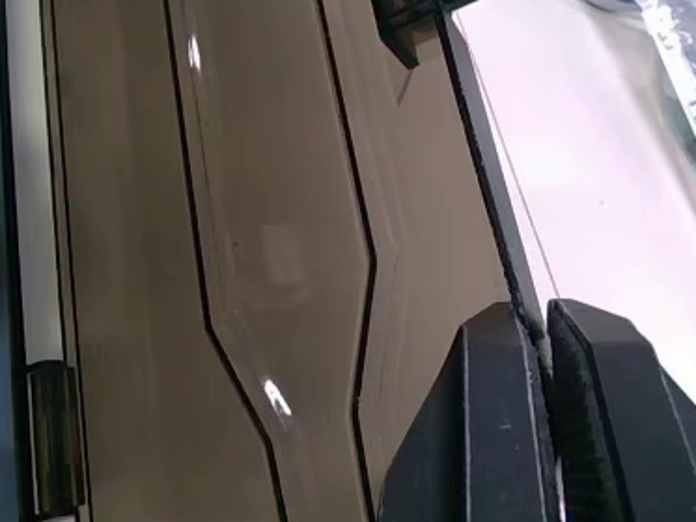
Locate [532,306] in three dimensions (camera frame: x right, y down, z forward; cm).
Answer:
(2.5, 0.6, 9.7)

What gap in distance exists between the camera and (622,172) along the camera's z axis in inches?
14.04

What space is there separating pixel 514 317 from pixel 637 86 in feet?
1.185

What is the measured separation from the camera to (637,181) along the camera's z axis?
0.363 m

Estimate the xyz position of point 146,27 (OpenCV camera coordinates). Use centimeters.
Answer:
(-4.5, -5.3, 17.5)

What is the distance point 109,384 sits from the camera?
5.90 inches

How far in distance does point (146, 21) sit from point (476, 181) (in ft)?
0.321

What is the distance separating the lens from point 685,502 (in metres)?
0.059

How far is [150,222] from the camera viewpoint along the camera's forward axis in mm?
161

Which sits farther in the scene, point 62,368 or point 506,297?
point 62,368

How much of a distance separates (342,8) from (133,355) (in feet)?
0.261

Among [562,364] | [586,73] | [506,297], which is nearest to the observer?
[562,364]

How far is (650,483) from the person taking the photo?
61mm

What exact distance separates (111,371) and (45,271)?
0.026 metres

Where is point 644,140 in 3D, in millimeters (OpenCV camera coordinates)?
(160, -65, 384)

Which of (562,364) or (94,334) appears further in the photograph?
(94,334)

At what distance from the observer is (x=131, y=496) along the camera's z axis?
0.140 m

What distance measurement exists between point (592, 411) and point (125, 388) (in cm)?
10.6

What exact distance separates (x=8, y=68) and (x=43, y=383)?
0.074 metres

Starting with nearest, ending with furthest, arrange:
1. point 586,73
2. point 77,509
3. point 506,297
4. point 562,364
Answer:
1. point 562,364
2. point 506,297
3. point 77,509
4. point 586,73

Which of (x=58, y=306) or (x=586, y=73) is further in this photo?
(x=586, y=73)

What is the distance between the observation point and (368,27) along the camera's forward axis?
0.450 ft

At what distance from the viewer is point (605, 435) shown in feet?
0.216
